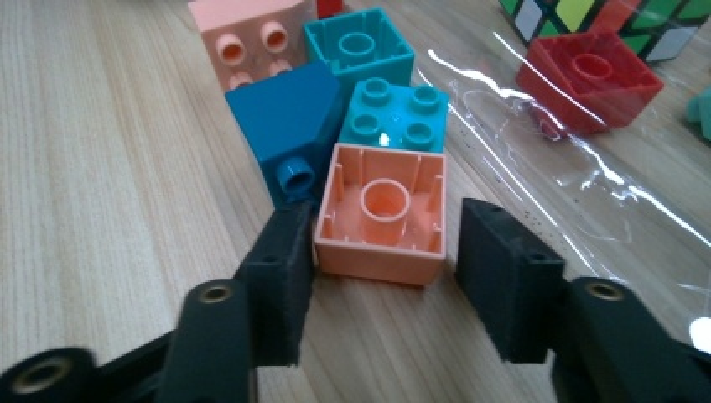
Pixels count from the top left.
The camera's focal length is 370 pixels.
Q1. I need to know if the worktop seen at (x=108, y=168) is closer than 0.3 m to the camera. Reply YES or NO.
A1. YES.

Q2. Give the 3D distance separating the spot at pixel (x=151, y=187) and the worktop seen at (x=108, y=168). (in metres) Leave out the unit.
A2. 0.020

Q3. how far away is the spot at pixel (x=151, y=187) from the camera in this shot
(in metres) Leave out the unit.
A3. 0.126

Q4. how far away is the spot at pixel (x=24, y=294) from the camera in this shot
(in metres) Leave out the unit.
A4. 0.106

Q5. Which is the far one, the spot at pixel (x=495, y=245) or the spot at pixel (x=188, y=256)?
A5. spot at pixel (x=188, y=256)

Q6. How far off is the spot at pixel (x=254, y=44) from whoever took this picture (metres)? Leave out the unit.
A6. 0.129

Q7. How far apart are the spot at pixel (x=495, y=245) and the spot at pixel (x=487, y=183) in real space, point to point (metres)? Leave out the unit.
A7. 0.057

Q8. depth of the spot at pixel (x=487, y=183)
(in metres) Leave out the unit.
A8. 0.125

